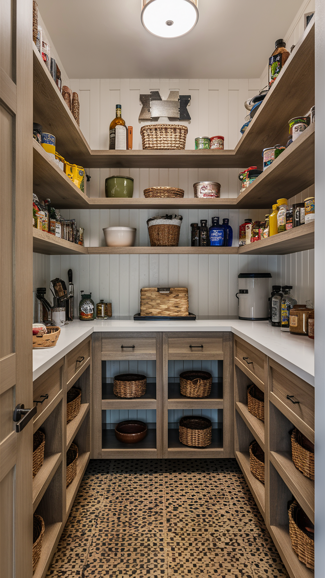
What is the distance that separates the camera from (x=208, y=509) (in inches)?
71.6

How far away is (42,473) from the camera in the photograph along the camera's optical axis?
1.36 metres

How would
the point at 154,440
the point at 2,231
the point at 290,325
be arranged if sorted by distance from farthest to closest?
the point at 154,440 → the point at 290,325 → the point at 2,231

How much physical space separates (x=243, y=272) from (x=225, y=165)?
2.94ft

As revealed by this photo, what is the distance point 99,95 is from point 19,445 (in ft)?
9.26

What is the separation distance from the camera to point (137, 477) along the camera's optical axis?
214 cm

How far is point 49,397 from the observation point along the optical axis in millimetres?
1406

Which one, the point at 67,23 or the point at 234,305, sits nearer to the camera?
the point at 67,23

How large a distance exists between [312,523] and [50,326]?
1.63 meters

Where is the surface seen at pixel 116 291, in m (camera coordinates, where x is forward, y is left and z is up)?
(2.86, 0.38, -0.02)

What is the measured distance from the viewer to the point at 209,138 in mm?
2641

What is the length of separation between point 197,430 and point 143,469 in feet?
1.40

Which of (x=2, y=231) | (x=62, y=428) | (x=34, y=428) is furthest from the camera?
(x=62, y=428)

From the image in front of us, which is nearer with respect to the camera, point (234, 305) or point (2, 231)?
point (2, 231)

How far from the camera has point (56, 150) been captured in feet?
8.27

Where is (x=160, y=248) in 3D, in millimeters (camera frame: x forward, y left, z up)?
(2584, 19, 306)

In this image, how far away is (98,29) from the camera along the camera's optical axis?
2.28m

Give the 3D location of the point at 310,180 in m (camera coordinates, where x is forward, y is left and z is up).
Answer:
(1.99, -0.85, 0.62)

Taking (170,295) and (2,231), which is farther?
(170,295)

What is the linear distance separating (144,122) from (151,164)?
1.32ft

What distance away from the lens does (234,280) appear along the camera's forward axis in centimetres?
288

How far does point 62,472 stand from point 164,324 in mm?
1095

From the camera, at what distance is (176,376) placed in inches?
109
